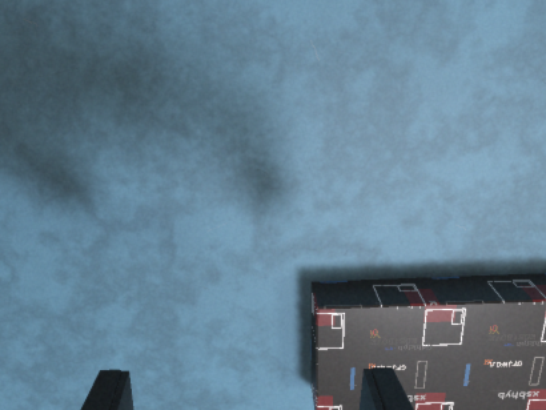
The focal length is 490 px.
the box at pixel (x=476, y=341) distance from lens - 23.7 cm
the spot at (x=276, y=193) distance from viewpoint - 22.8 cm
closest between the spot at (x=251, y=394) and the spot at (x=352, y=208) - the spot at (x=352, y=208)
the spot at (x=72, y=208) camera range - 22.6 cm
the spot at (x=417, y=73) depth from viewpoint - 20.9 cm
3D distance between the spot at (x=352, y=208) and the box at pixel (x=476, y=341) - 8.4 cm
